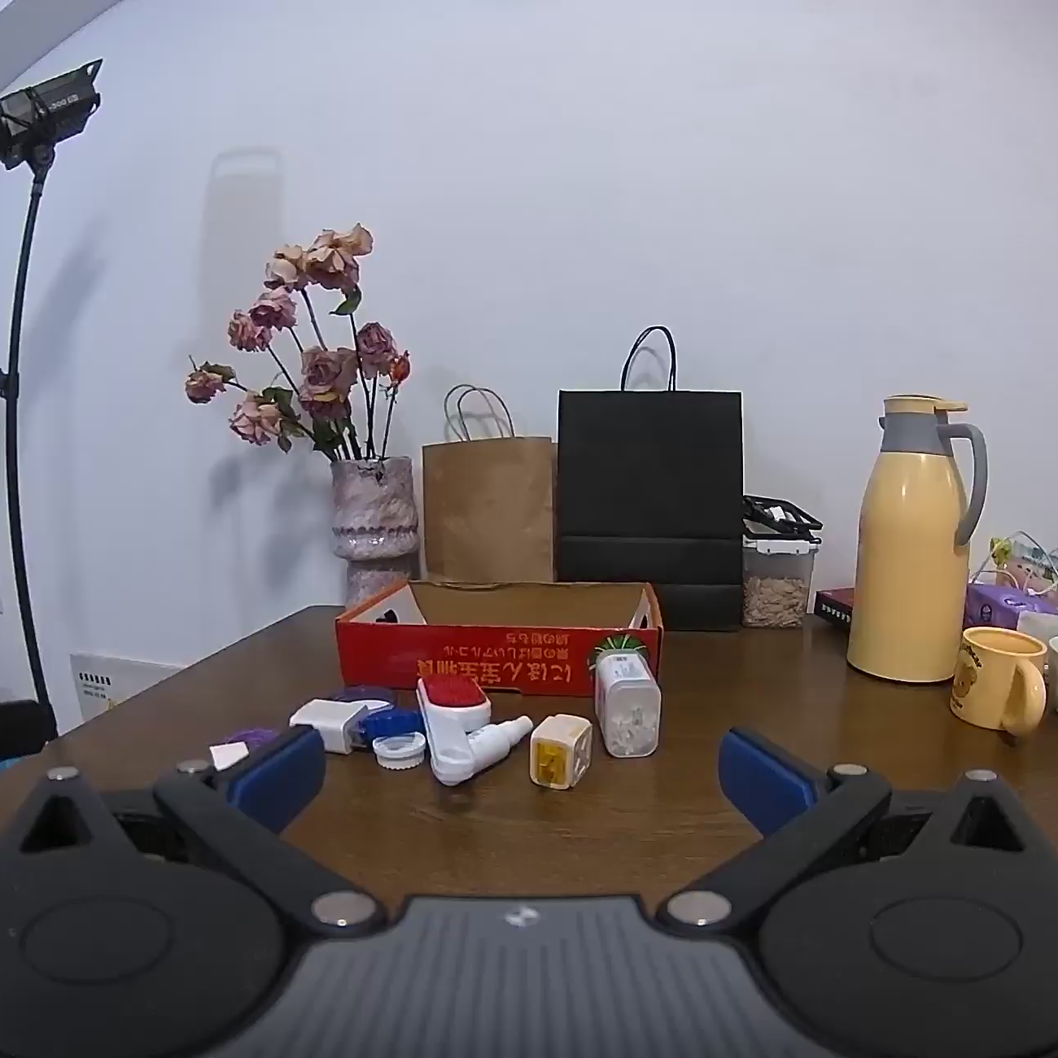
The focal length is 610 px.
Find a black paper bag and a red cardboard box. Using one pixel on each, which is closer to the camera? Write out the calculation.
Black paper bag: pixel (651, 468), depth ≈ 77.9 cm
Red cardboard box: pixel (515, 637), depth ≈ 57.0 cm
Compare the depths: 57.0 < 77.9
Closer: red cardboard box
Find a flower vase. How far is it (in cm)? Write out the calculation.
Location: (375, 516)
Opposite edges: (334, 534), (418, 527)
Apparent span = √((418 − 334)² + (534 − 527)²) = 84 px
Real span ≈ 12.4 cm
Depth = focal length × real span ÷ apparent span = 610 × 12.4 ÷ 84 = 90.0 cm
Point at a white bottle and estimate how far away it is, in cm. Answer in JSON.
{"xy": [628, 699], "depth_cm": 44.1}
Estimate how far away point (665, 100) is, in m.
0.743
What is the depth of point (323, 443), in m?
0.839
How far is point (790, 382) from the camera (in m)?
0.821
